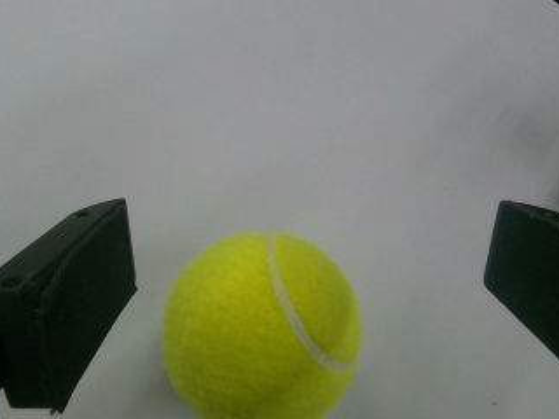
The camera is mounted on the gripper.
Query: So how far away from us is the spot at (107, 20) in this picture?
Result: 21.5 centimeters
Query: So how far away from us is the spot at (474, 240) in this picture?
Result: 21.7 centimeters
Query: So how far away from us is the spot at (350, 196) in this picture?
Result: 20.7 centimeters
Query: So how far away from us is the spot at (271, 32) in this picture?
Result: 24.5 centimeters
